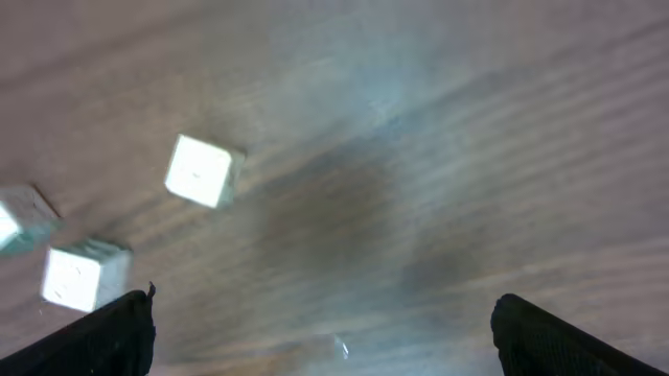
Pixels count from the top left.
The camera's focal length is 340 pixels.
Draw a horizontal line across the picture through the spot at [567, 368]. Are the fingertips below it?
no

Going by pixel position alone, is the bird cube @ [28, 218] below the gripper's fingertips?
no

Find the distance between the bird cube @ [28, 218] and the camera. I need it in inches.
8.0

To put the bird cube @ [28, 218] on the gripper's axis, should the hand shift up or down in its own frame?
down

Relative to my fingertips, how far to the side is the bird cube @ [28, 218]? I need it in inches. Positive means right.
-7.3

